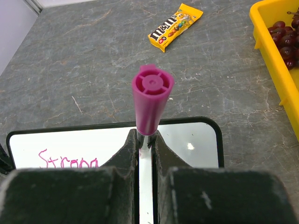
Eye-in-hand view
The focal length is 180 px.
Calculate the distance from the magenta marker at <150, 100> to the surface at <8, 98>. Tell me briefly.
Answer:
About 64 centimeters.
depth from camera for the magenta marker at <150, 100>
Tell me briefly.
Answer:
Depth: 6 centimeters.
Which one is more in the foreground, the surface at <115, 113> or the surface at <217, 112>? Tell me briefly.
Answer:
The surface at <217, 112>, I think.
